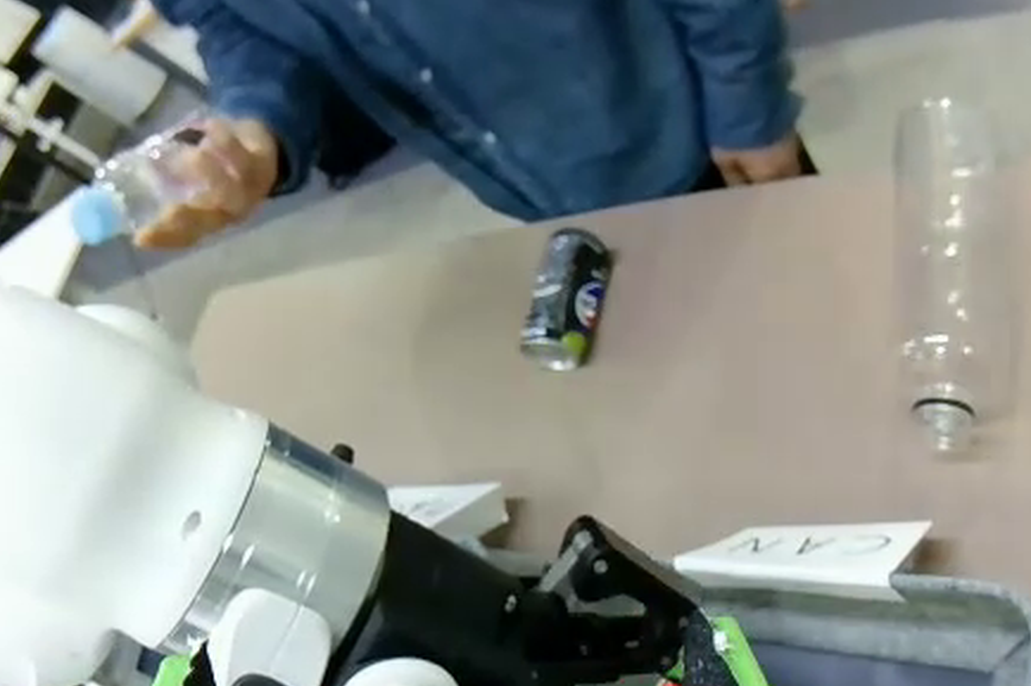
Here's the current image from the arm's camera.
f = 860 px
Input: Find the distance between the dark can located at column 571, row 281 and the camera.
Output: It's roughly 70.6 centimetres from the lens.
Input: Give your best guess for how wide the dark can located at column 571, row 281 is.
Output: About 5.9 centimetres.
